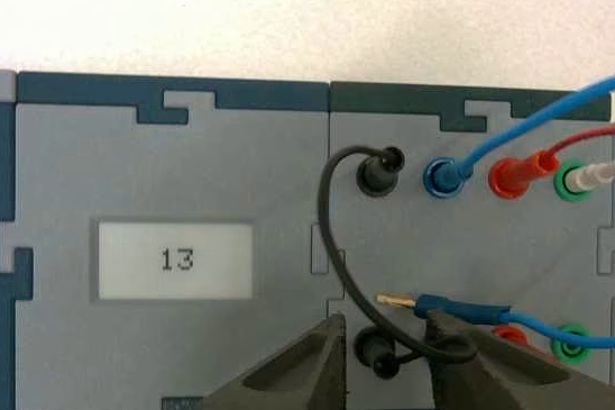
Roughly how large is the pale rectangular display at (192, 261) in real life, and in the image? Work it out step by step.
Physical size ≈ 4.9 cm
Opposite edges: (98, 261), (251, 261)
Apparent size = 251 − 98 = 153 px
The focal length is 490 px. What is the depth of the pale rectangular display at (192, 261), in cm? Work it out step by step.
Depth = focal length × physical size / apparent size = 490 × 4.9 / 153 = 15.7 cm
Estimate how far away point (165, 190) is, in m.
0.157
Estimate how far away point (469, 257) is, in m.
0.165
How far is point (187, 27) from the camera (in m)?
0.241
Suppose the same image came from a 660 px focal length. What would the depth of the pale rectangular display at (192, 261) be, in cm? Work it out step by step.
Depth = focal length × physical size / apparent size = 660 × 4.9 / 153 = 21.1 cm
